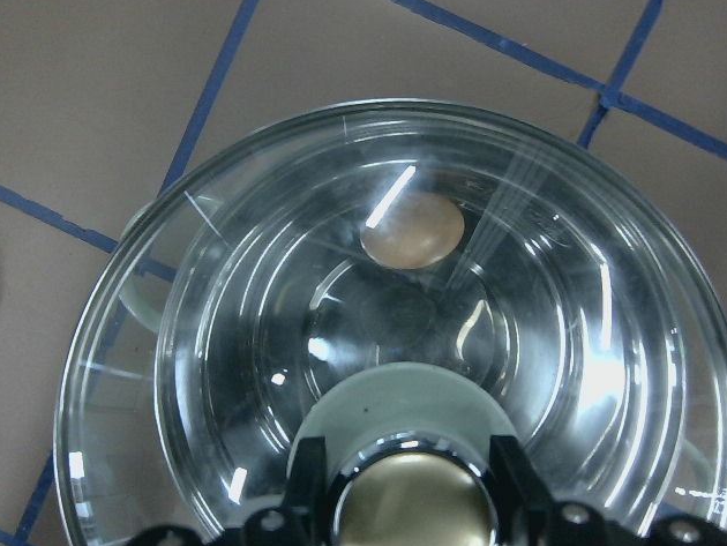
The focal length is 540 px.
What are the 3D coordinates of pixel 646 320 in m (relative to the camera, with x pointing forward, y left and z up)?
(0.211, -0.112, -0.019)

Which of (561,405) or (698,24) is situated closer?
(561,405)

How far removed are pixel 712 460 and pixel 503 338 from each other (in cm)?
11.8

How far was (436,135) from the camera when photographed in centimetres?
20.3

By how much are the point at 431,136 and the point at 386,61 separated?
0.18m

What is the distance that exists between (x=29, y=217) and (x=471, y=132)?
331 mm

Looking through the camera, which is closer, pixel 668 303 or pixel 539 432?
pixel 668 303

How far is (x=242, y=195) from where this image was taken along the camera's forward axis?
0.686ft

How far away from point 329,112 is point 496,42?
0.704ft

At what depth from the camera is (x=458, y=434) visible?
0.498 ft

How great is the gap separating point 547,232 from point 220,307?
0.496ft

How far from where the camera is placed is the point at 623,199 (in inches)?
7.77

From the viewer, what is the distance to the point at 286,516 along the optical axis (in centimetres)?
11.3

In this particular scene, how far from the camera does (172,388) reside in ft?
0.77

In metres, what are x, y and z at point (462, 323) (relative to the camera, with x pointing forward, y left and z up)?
(0.305, -0.056, -0.029)

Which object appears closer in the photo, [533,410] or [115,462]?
[115,462]

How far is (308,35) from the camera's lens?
0.36 meters

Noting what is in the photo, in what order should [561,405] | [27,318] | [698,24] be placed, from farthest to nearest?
[27,318] → [698,24] → [561,405]

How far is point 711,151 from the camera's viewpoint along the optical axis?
355 mm

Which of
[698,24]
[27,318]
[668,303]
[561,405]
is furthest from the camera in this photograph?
[27,318]

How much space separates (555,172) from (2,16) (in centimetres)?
39.0

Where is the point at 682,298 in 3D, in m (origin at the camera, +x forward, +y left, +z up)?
(0.196, -0.117, -0.009)

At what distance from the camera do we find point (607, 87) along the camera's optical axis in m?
0.35
